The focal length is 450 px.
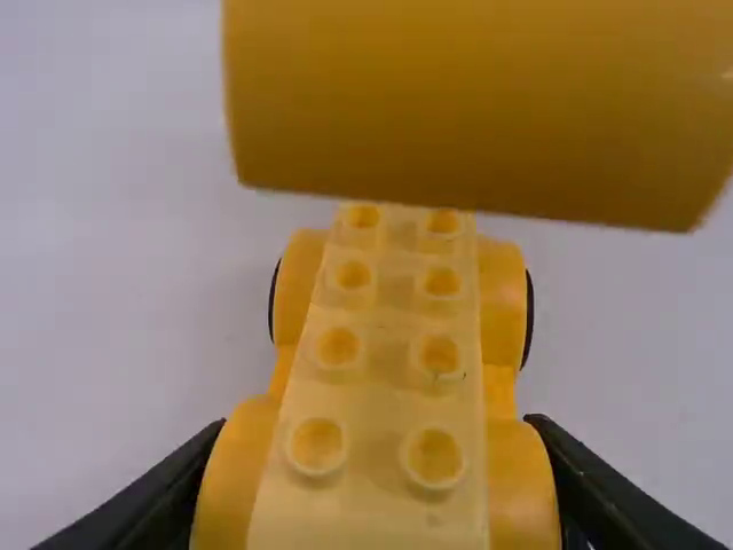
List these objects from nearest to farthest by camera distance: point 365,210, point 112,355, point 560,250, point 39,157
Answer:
1. point 365,210
2. point 112,355
3. point 560,250
4. point 39,157

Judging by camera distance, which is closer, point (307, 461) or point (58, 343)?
point (307, 461)

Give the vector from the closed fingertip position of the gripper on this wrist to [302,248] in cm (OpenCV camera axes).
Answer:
(-1.8, -4.2, 0.9)

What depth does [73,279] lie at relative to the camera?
146 millimetres

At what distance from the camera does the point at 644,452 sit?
0.359ft

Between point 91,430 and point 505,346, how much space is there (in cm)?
10.4

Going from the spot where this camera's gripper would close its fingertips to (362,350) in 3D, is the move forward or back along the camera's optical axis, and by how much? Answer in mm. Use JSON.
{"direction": "back", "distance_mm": 20}

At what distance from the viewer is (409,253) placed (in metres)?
0.090

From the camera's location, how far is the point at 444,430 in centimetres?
6.4

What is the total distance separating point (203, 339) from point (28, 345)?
0.051 m

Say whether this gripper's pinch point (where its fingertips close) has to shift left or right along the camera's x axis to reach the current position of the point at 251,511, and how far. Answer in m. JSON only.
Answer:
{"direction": "left", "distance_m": 0.019}

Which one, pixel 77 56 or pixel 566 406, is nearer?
pixel 566 406

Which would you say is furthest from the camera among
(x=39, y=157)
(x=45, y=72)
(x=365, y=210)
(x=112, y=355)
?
(x=45, y=72)

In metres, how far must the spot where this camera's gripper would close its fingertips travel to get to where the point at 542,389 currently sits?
0.051

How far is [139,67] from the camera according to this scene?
0.252m

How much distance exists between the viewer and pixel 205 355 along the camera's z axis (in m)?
0.127

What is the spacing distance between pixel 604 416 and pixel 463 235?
0.064 meters

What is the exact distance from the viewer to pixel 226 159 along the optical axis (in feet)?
0.627

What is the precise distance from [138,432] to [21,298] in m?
0.068

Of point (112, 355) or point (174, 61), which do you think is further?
point (174, 61)

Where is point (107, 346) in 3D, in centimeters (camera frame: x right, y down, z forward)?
(-7.8, 2.0, 12.9)

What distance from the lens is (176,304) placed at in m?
0.139

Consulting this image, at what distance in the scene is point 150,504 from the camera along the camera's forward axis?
0.061m

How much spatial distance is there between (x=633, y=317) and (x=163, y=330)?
0.469ft

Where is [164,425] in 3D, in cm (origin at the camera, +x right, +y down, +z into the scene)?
(-5.4, 3.7, 11.3)

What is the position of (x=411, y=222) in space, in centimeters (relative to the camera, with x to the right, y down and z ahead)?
(0.8, -1.2, 9.6)
